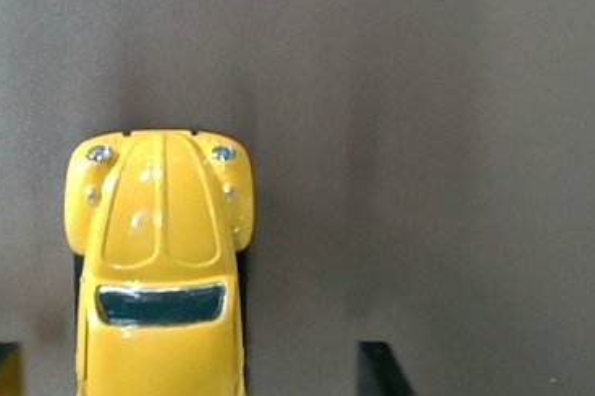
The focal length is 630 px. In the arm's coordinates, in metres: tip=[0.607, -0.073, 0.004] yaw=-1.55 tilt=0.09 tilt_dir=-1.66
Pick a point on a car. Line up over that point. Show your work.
Car: at (162, 319)
Spot straight below the gripper: (190, 358)
Error right in the picture ~ -0.006 m
Error up in the picture ~ 0.019 m
Picture right, in the arm's axes = (cos(yaw), sin(yaw)) = (cos(-1.55), sin(-1.55)) = (0.021, -1.000)
Picture up, in the arm's axes = (-sin(yaw), cos(yaw)) = (1.000, 0.021)
Move = error right * picture right + error up * picture up = -0.006 * (0.021, -1.000) + 0.019 * (1.000, 0.021) = (0.019, 0.006) m
Target = tip + move = (0.607, -0.073) + (0.019, 0.006) = (0.626, -0.067) m
Length of the move = sqrt(0.019**2 + 0.006**2) = 0.01992 m
Lined up before the move (within 0.02 m)? 0.01992 < 0.02, so yes
